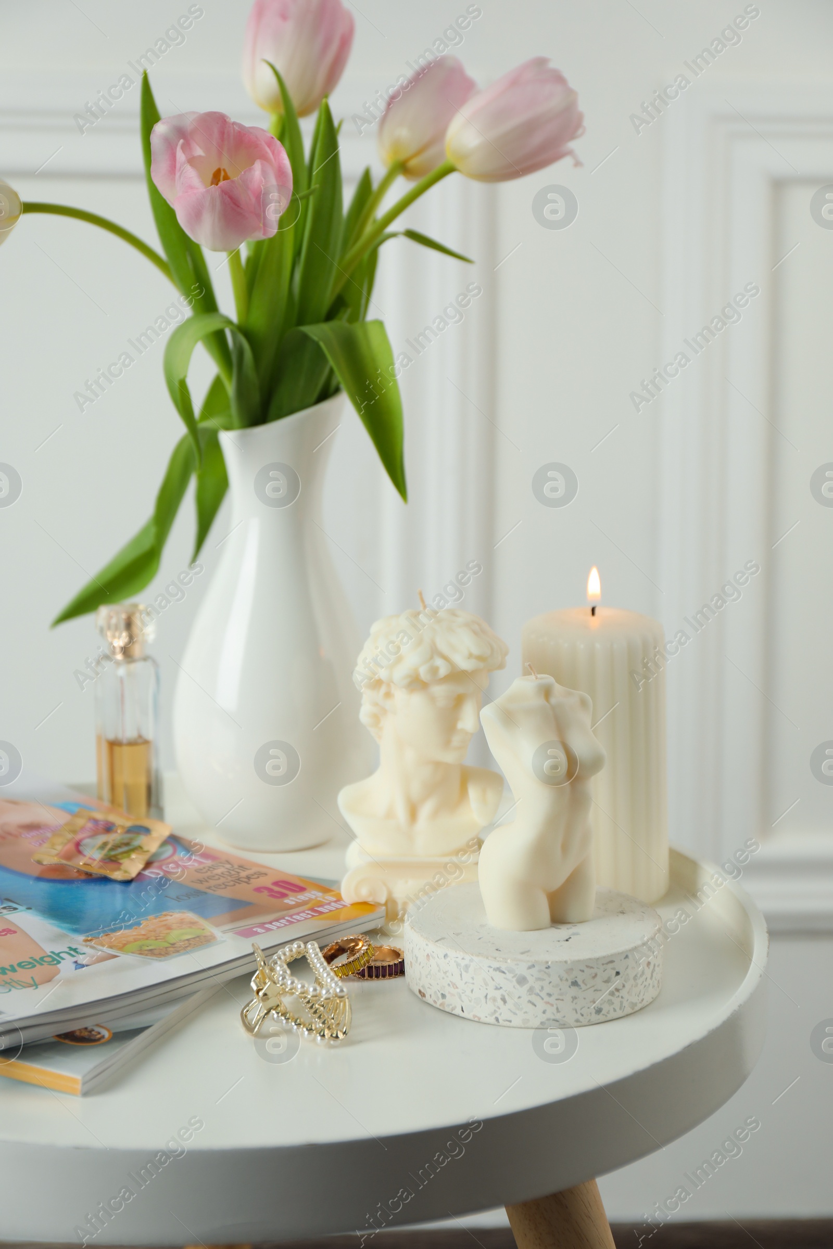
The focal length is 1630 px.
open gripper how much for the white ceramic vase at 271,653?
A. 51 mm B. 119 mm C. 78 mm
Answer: C
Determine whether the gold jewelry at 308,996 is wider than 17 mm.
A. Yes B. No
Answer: A
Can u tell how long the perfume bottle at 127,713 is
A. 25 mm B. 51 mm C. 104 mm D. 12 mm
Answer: C
